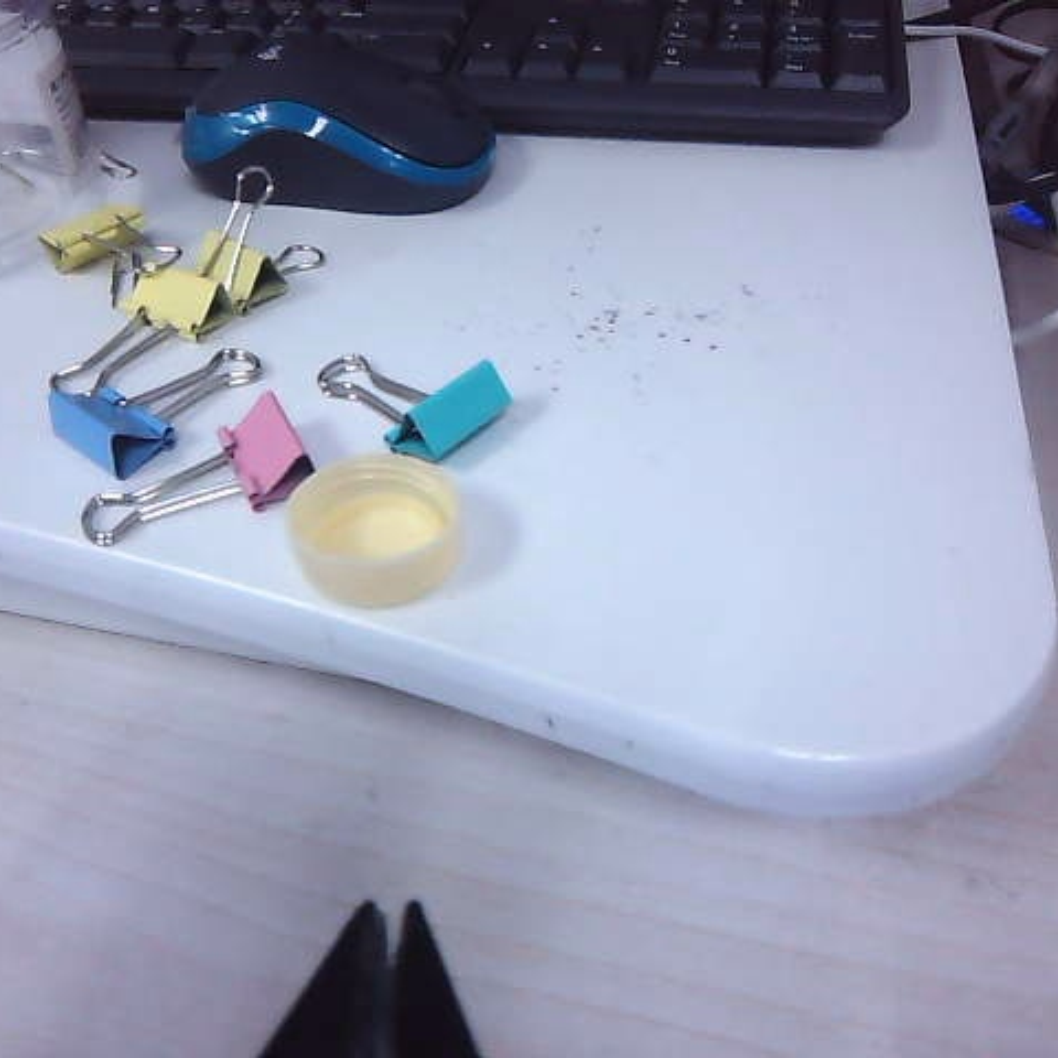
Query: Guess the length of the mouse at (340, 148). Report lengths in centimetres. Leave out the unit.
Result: 9
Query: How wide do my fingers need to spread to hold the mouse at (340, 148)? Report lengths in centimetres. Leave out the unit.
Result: 5
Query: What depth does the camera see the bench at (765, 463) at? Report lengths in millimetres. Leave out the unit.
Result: 217
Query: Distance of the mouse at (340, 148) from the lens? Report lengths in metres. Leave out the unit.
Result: 0.29
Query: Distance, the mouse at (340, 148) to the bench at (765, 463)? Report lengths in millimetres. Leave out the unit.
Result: 160
